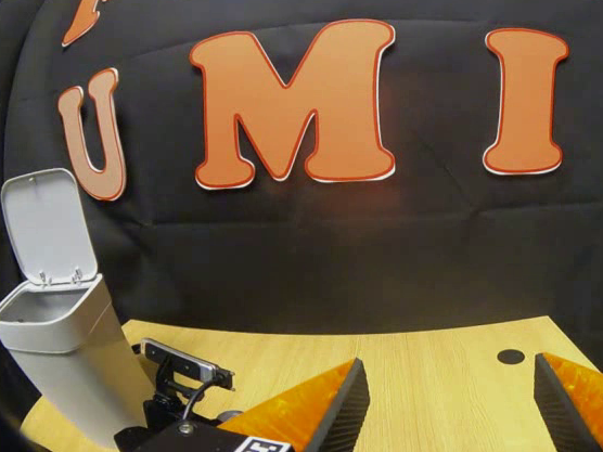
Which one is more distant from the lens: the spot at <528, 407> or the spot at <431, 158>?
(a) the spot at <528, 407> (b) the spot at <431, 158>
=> (b) the spot at <431, 158>
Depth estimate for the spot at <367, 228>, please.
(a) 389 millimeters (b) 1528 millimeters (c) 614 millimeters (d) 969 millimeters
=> (c) 614 millimeters
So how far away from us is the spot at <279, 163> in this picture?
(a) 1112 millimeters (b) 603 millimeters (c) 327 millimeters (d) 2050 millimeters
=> (b) 603 millimeters
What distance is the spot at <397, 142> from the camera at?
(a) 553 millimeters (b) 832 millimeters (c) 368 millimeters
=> (a) 553 millimeters
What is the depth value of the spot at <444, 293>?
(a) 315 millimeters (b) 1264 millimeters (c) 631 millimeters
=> (c) 631 millimeters
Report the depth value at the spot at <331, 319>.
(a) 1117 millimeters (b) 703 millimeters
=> (b) 703 millimeters
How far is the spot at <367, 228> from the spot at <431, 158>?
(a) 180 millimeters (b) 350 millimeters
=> (a) 180 millimeters
